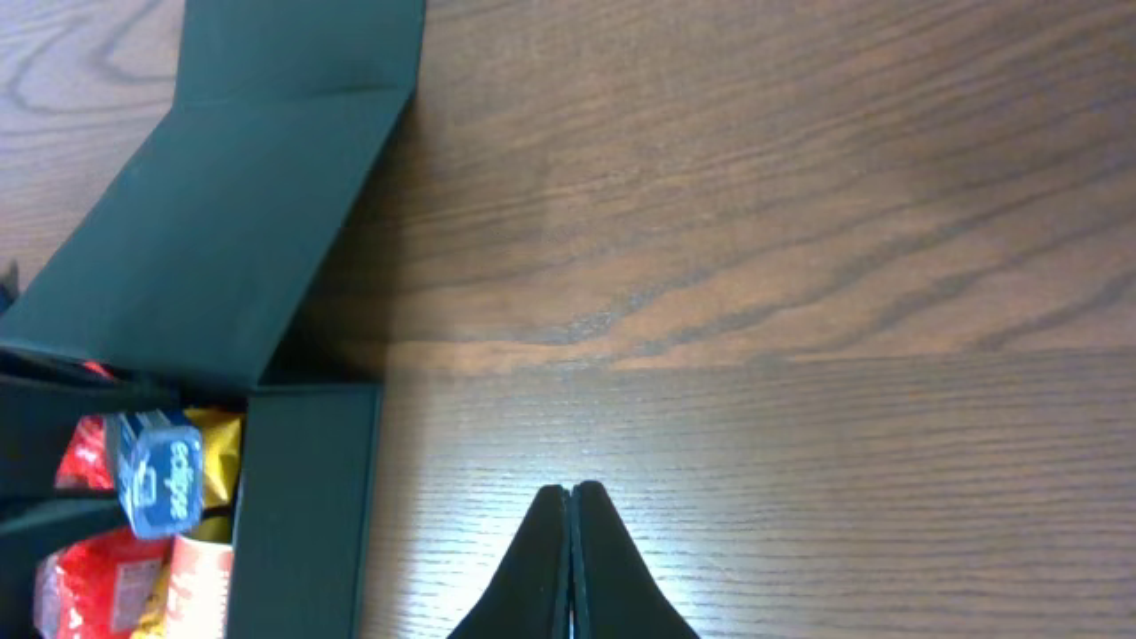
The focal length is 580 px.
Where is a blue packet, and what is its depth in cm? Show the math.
Pixel: (160, 473)
Opposite edges: (152, 413), (163, 537)
Apparent size = sqrt((163 - 152)^2 + (537 - 413)^2) = 124 px
Real size: about 4.6 cm
Distance from the camera = focal length * real size / apparent size = 580 * 4.6 / 124 = 21.5 cm
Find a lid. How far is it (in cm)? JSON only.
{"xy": [164, 295], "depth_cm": 26.3}
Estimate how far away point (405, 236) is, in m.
0.31
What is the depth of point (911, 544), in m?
0.21
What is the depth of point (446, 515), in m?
0.29
